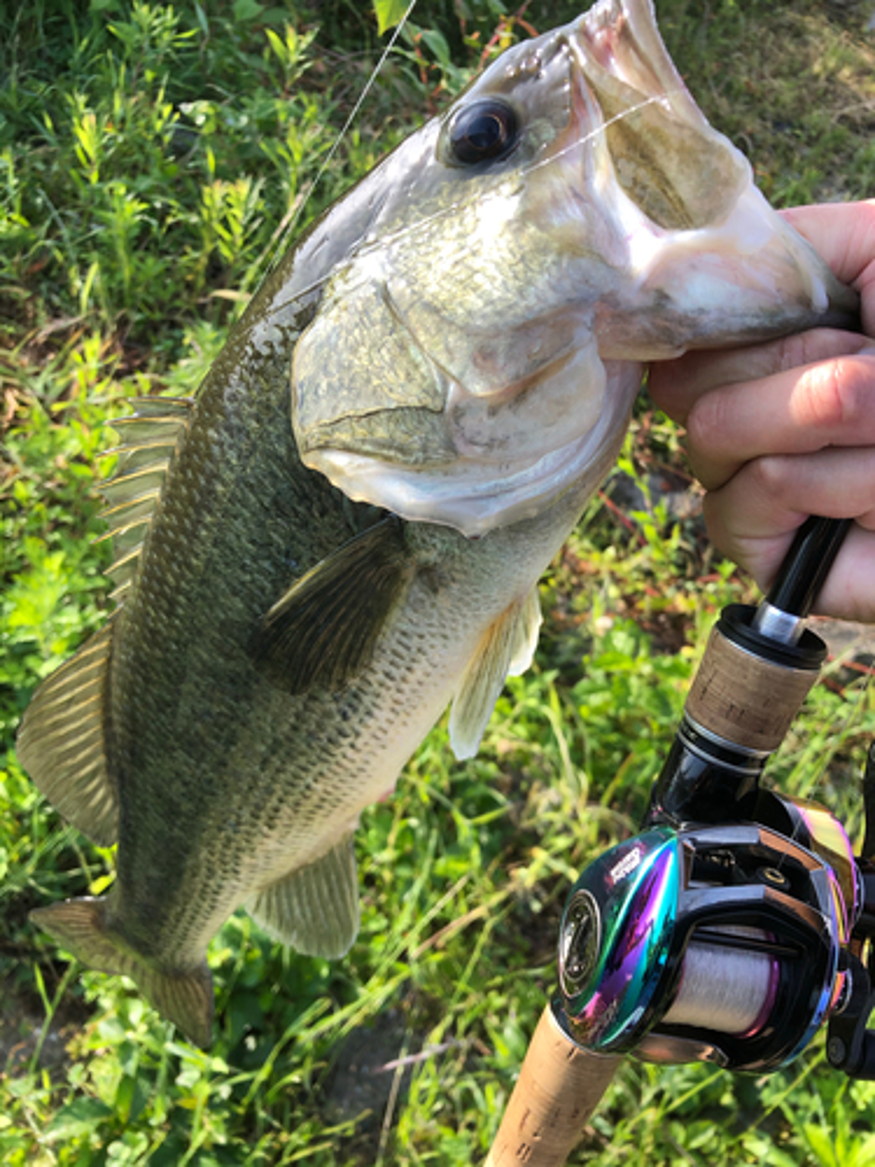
Okay, the pectoral fin seen at (337,612) versus the tail fin seen at (124,960): which one's closer to the camera? Tell me briefly.
I'd say the pectoral fin.
Would a ruler show the pectoral fin seen at (337,612) as wider than 6 cm? (Y/N)
N
The tail fin seen at (124,960) and the pectoral fin seen at (337,612): distance? Tell me briefly.
Looks like 16.7 cm.
How long is the pectoral fin seen at (337,612) from one end to the other? Tell me briefly.
Maybe 5.0 cm.
